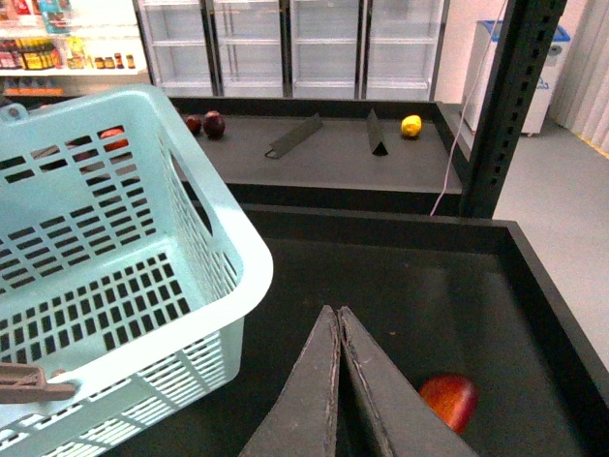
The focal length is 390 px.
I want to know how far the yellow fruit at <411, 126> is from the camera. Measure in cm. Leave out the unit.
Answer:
125.2
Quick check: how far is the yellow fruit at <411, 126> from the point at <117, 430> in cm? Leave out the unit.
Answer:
118.4
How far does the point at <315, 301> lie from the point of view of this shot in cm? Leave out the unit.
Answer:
66.6
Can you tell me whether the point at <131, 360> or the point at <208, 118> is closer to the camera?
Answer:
point at <131, 360>
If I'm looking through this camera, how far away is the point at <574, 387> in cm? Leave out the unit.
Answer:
49.3
